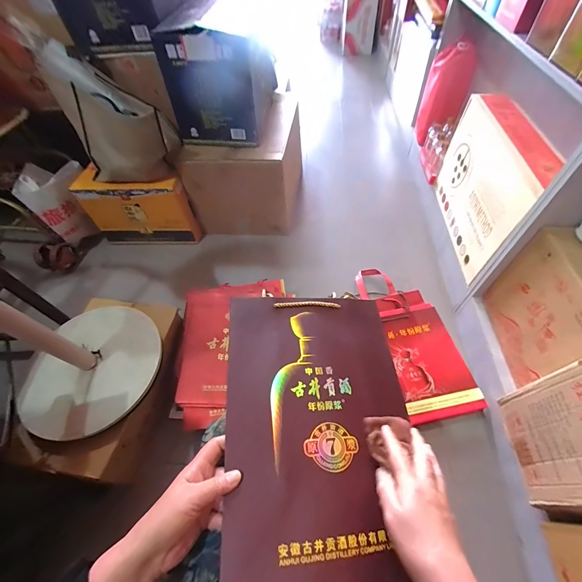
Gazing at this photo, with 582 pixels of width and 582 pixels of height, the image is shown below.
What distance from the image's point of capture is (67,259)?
1.100 metres

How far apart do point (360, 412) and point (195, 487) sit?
22.8 cm

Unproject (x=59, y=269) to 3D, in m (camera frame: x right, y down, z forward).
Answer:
(-0.896, -0.084, 1.121)

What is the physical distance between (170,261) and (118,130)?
20.53 inches

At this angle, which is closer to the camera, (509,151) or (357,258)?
(509,151)

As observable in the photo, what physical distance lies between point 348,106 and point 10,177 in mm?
1809

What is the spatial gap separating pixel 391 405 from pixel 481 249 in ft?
2.087

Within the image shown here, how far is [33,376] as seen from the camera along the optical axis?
668 mm

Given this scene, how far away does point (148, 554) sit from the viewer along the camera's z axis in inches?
11.41

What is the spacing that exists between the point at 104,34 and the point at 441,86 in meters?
1.192

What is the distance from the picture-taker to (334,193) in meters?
1.319

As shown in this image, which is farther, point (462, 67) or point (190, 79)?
point (462, 67)

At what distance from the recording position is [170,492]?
323 millimetres

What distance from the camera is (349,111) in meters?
1.851

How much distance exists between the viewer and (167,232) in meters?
1.151

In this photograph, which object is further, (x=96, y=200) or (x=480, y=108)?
(x=96, y=200)

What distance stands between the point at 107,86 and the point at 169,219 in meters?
0.418

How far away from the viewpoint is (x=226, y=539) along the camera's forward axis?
314 mm

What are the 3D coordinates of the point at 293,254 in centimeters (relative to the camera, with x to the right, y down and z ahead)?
(1.0, -14.7, 114.8)

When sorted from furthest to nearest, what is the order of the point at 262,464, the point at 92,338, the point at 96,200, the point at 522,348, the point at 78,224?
the point at 78,224 → the point at 96,200 → the point at 92,338 → the point at 522,348 → the point at 262,464

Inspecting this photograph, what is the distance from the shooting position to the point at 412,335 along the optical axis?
0.889 meters

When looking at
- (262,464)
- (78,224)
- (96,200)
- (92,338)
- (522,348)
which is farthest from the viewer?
(78,224)

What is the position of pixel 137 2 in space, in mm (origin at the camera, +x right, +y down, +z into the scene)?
(-418, -783, 786)
